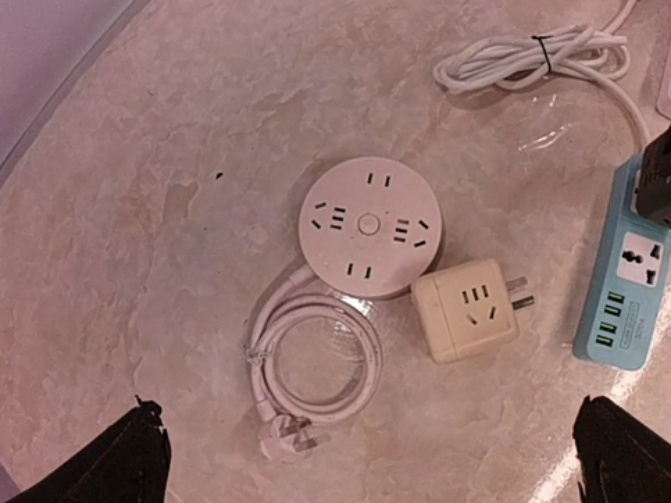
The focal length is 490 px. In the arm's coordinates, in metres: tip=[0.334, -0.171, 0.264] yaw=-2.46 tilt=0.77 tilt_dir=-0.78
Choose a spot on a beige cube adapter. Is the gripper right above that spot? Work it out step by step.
Beige cube adapter: at (464, 306)
Spot straight below the gripper: (406, 371)
Gap right in the image: about 0.039 m
Gap up in the image: about 0.042 m
Image right, in the arm's axes = (cos(yaw), sin(yaw)) = (cos(-2.46), sin(-2.46)) = (-0.777, -0.630)
Image up, in the arm's axes = (-sin(yaw), cos(yaw)) = (0.630, -0.777)
Move = gap right * image right + gap up * image up = 0.039 * (-0.777, -0.630) + 0.042 * (0.630, -0.777) = (-0.004, -0.057) m
Goal = tip + move = (0.334, -0.171) + (-0.004, -0.057) = (0.330, -0.228) m
Length of the move = sqrt((-0.004)^2 + (-0.057)^2) = 0.057 m
Lined up (within 0.02 m)? 0.057 >= 0.02, so no
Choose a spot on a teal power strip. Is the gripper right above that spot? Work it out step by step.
Teal power strip: at (628, 282)
Spot straight below the gripper: (406, 371)
Gap right in the image: about 0.161 m
Gap up in the image: about 0.049 m
Image right, in the arm's axes = (cos(yaw), sin(yaw)) = (cos(-2.46), sin(-2.46)) = (-0.777, -0.630)
Image up, in the arm's axes = (-sin(yaw), cos(yaw)) = (0.630, -0.777)
Move = gap right * image right + gap up * image up = 0.161 * (-0.777, -0.630) + 0.049 * (0.630, -0.777) = (-0.094, -0.140) m
Goal = tip + move = (0.334, -0.171) + (-0.094, -0.140) = (0.240, -0.311) m
Length of the move = sqrt((-0.094)^2 + (-0.140)^2) = 0.169 m
Lined up (within 0.02 m)? 0.169 >= 0.02, so no
